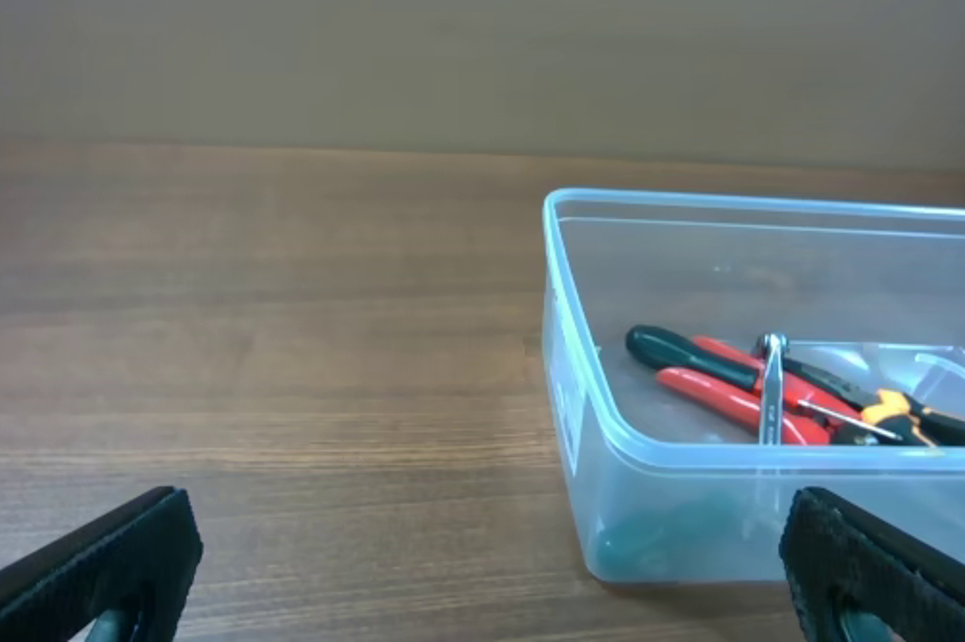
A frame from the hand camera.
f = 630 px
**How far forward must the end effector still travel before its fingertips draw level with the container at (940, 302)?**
280mm

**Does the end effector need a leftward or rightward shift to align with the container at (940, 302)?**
right

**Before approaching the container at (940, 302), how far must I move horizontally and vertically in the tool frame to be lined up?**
right 282mm, down 103mm

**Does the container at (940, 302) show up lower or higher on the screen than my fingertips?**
higher

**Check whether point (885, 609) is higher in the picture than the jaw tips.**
no

